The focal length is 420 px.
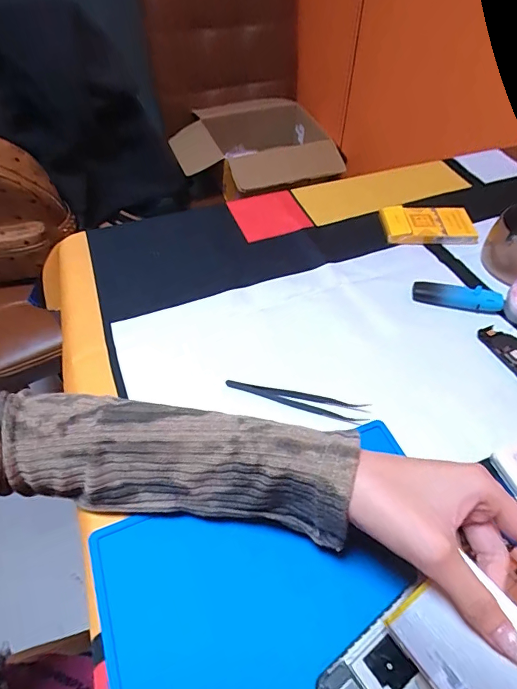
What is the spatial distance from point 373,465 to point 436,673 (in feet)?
0.342

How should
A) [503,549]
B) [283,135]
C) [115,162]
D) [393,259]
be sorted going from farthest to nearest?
[283,135] > [115,162] > [393,259] > [503,549]

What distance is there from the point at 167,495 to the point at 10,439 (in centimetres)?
10.7

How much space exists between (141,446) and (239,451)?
0.214 ft

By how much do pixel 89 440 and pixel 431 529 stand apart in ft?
0.663

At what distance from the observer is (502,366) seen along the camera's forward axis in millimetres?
371

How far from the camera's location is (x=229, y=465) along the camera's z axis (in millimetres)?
247

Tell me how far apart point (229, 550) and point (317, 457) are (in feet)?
0.339

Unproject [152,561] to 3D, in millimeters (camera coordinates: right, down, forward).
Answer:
(-69, 142, 274)

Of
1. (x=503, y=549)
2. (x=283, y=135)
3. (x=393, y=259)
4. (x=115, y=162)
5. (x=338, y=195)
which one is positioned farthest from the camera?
(x=283, y=135)

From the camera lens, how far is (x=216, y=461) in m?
0.247

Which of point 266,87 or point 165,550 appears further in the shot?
point 266,87

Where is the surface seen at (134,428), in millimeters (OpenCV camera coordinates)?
(-78, 52, 262)

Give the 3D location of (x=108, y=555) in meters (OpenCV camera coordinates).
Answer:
(-0.099, 0.139, 0.276)

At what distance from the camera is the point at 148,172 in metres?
1.054

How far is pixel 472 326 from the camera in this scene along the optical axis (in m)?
0.398

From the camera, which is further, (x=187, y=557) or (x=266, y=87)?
(x=266, y=87)

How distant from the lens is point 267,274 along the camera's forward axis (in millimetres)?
440

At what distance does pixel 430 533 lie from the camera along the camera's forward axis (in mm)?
202

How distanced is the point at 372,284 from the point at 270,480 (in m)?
0.263

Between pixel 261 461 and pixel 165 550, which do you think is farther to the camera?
pixel 165 550

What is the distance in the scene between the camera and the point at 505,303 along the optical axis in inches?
16.05

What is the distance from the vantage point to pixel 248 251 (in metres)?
0.470
